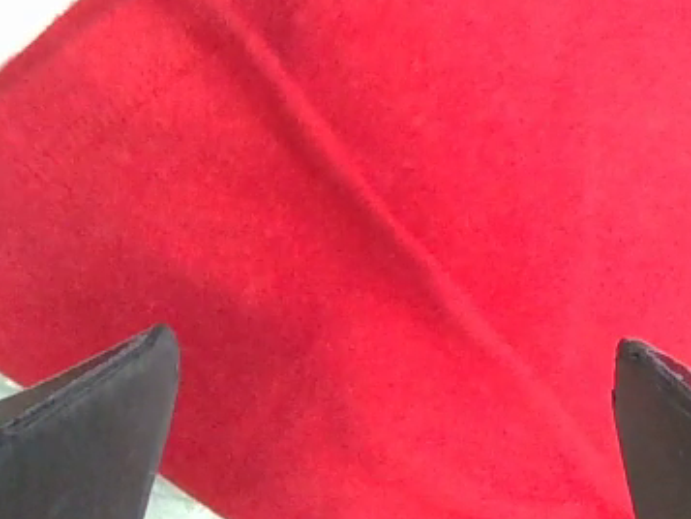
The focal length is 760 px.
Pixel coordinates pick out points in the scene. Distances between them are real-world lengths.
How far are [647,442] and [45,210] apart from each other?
0.589 ft

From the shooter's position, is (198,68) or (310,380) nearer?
(198,68)

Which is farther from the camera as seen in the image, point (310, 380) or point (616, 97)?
point (616, 97)

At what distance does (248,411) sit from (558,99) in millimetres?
175

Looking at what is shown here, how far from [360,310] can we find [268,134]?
7.4cm

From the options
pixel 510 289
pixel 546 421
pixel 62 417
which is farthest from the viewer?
pixel 546 421

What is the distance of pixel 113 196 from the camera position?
237 millimetres

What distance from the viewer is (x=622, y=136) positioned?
0.33 meters

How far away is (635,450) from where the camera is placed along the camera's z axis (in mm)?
130

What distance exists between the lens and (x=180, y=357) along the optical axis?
25.7cm

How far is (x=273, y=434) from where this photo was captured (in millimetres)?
277

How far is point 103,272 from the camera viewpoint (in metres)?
0.24

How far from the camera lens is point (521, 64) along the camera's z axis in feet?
0.97

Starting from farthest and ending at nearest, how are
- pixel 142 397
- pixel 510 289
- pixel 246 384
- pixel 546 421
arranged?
1. pixel 546 421
2. pixel 510 289
3. pixel 246 384
4. pixel 142 397

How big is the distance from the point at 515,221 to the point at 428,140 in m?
0.06

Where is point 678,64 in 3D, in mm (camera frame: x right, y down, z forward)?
(154, -90, 337)

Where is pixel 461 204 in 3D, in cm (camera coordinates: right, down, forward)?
(4.6, -2.2, 29.6)

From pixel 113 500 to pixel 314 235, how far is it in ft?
0.51

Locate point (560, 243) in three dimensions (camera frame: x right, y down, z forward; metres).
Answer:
(0.094, -0.007, 0.324)

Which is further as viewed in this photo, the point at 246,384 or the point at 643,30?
the point at 643,30

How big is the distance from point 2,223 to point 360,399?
0.453 feet

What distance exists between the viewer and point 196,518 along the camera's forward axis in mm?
272

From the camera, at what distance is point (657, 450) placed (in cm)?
11.7
